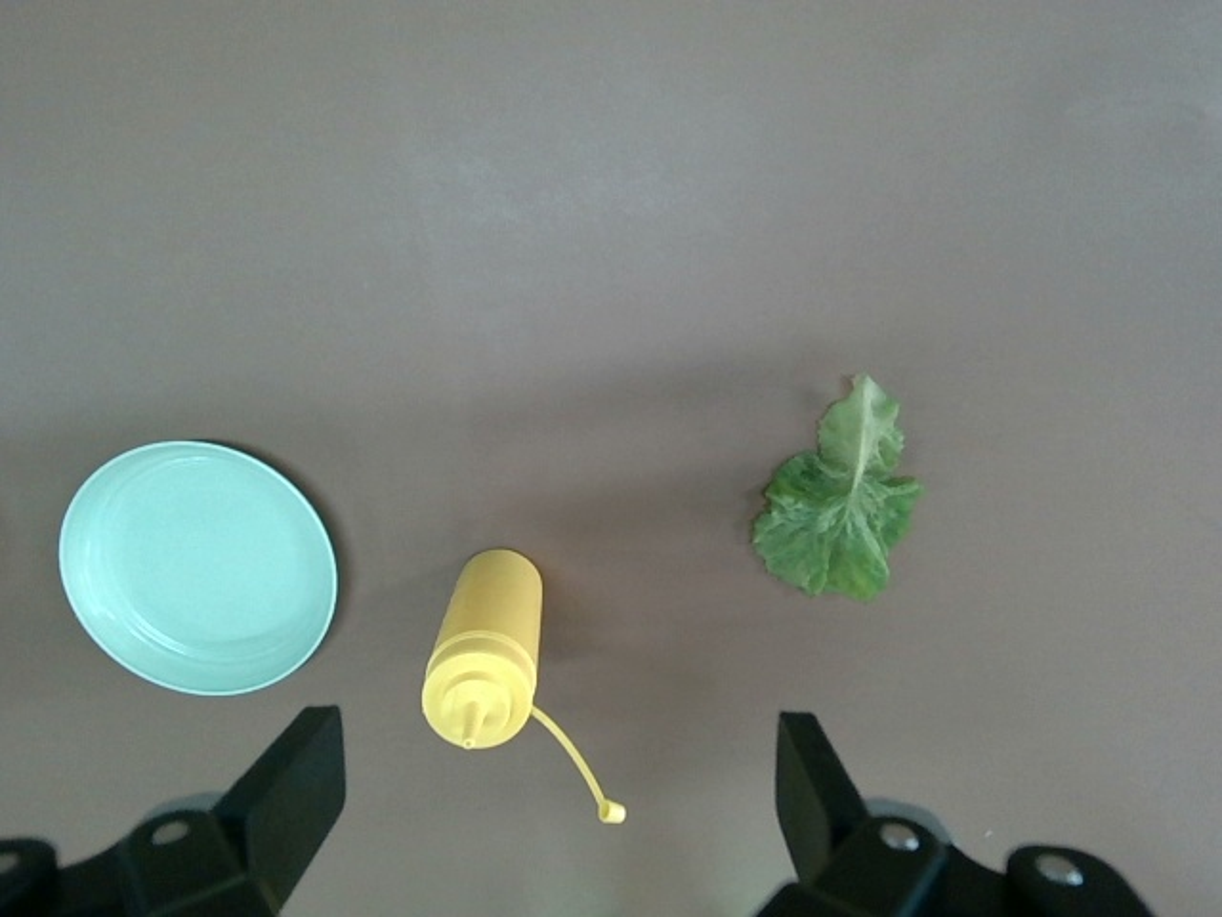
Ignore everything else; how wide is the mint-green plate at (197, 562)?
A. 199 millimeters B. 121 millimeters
A.
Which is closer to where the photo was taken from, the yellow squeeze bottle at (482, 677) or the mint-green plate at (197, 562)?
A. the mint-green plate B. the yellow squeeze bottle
B.
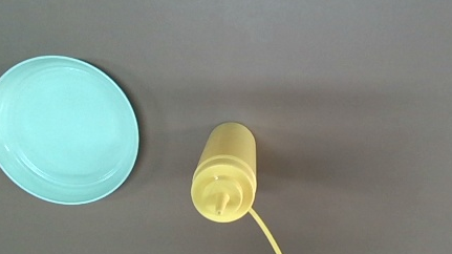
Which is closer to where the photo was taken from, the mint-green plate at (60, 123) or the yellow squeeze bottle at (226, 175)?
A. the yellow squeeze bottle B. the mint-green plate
A.
